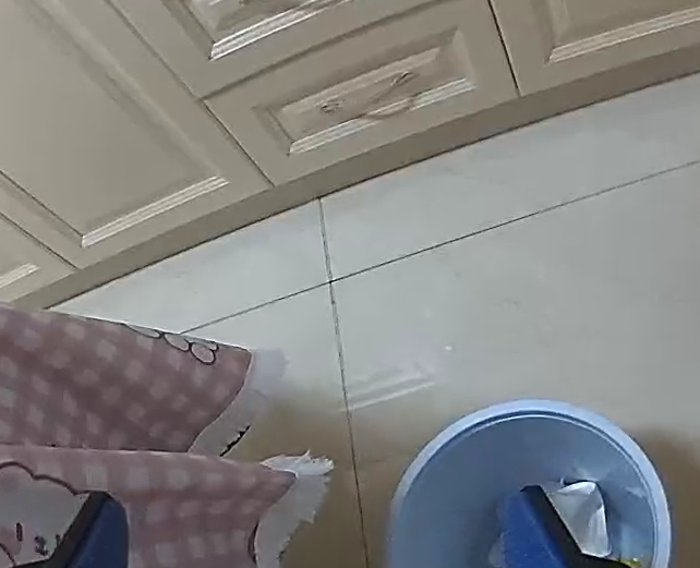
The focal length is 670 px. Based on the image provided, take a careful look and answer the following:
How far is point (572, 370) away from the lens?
2.717ft

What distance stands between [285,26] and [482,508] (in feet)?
2.009

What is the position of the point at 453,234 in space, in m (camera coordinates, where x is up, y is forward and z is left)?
(0.073, 0.987, -0.152)

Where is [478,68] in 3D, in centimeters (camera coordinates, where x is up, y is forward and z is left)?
(30.1, 89.4, -17.9)

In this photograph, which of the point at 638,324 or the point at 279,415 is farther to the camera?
the point at 279,415

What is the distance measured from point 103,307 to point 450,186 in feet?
2.201

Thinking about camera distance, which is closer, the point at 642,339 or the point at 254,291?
the point at 642,339

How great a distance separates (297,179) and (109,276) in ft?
1.375

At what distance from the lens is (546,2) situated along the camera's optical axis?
0.804 m

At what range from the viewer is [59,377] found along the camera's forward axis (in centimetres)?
38.6

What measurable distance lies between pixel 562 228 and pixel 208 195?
1.773 feet

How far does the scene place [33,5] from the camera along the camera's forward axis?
27.33 inches

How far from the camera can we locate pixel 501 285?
92.1cm

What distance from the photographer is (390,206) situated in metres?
1.052

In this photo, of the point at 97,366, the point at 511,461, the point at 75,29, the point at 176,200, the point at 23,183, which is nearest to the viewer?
the point at 97,366

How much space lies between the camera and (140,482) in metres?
0.299

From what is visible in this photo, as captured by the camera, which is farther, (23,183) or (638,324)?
(23,183)

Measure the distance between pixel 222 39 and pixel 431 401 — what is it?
0.540 meters

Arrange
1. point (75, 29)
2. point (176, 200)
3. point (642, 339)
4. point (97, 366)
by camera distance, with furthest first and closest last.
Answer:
1. point (176, 200)
2. point (642, 339)
3. point (75, 29)
4. point (97, 366)

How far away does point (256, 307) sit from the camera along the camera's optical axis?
1.065 m

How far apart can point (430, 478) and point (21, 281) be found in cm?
92.0

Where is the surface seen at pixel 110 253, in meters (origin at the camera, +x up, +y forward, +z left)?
(0.057, 1.135, 0.419)

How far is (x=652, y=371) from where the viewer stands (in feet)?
2.581
